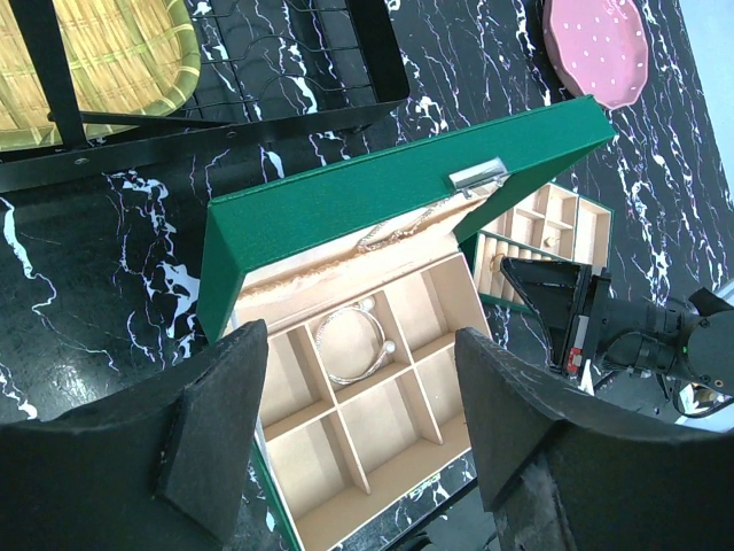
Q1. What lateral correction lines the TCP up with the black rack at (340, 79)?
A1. Probably 2.8 cm left.

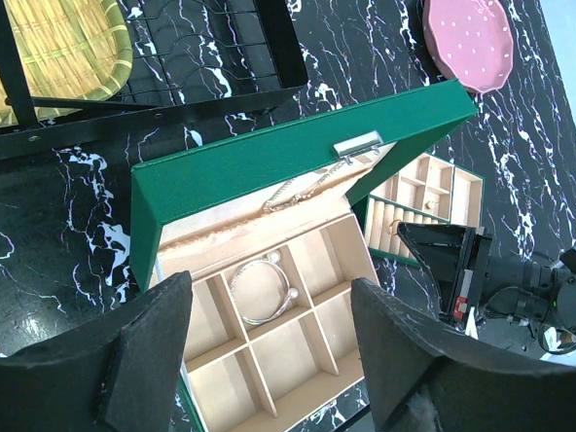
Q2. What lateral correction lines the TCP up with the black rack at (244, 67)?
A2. Probably 3.8 cm left.

